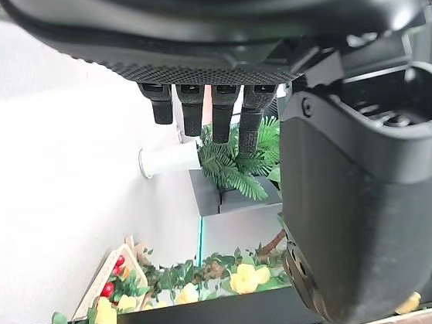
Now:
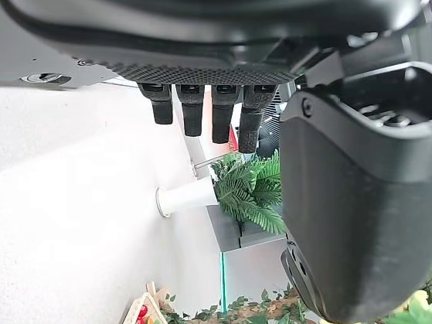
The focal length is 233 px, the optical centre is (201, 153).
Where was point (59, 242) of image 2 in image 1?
[34, 189]
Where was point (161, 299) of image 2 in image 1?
[139, 252]
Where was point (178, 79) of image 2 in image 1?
on the gripper
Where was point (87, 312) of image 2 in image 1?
[63, 258]
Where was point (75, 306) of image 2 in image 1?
[50, 252]
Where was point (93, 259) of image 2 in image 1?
[70, 209]
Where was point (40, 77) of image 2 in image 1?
hidden
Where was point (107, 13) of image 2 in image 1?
on the gripper
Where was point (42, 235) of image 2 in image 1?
[16, 180]
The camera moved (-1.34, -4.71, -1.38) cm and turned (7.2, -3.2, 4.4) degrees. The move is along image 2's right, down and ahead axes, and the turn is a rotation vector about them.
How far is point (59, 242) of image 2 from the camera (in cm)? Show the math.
Same point in image 1: (34, 189)
Lens distortion: small
Corrected for the turn = (34, 189) rotated by (-7.2, 3.2, -4.4) degrees = (53, 230)
Disparity in y = 230 - 242 = -12 px
Pixels from centre = 230 - 153 = 77 px
Depth = (focal length · move down - pixels from centre · move ahead) / disparity = (233 · (-4.71) - 77 · (-1.38)) / (-12) = (-1097.43 - (-106.26)) / (-12) = -991.17 / (-12) = 82.6 cm
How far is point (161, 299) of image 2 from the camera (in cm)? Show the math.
Same point in image 1: (139, 252)
Lens distortion: small
Corrected for the turn = (139, 252) rotated by (-7.2, 3.2, -4.4) degrees = (158, 291)
Disparity in y = 291 - 299 = -8 px, too small to triangulate
Depth by eye ≈ 112.4 cm
